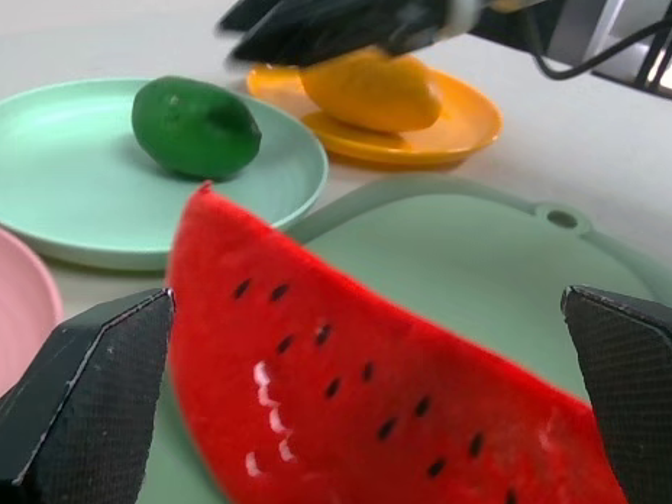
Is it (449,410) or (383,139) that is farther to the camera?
(383,139)

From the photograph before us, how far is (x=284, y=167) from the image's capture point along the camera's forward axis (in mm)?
335

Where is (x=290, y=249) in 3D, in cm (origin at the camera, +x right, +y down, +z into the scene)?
(-1.2, -0.1, 15.1)

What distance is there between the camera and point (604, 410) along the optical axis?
91 millimetres

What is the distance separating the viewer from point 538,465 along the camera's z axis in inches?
4.69

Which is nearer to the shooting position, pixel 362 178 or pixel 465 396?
pixel 465 396

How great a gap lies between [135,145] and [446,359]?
0.898 ft

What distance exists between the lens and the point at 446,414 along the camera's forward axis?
127 millimetres

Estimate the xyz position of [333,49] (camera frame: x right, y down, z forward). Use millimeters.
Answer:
(-1, -98, 279)

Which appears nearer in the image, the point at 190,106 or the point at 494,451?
the point at 494,451

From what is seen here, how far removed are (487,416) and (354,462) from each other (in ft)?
0.118

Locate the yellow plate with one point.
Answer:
(472, 126)

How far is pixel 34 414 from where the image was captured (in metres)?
0.060

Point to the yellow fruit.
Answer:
(371,89)

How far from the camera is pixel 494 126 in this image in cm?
41.7

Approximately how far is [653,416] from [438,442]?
6.0 cm

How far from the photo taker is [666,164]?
46.8cm

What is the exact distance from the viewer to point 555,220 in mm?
348

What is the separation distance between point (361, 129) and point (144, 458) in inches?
13.52
